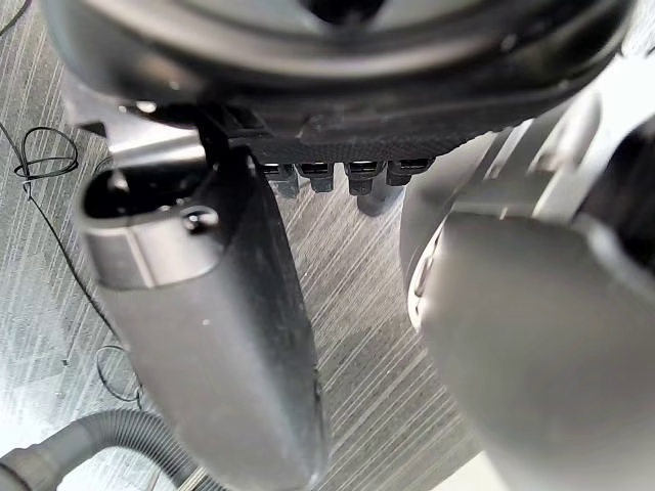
Is the camera more than 0.05 m away from the spot at (569, 413)?
a. Yes
b. No
a
depth check: the spot at (567, 248) vs the spot at (48, 83), which is farther
a. the spot at (48, 83)
b. the spot at (567, 248)
a
Please tell me the depth of the spot at (539, 466) as seen from the camera.
a. 0.029 m
b. 0.114 m
c. 0.014 m
d. 0.057 m
b
Which of these is closer to the viewer: the spot at (579, 228) or the spot at (641, 404)?
a. the spot at (579, 228)
b. the spot at (641, 404)
b
What distance is the spot at (15, 373) from the camera at?
a. 0.705 m
b. 1.020 m
b
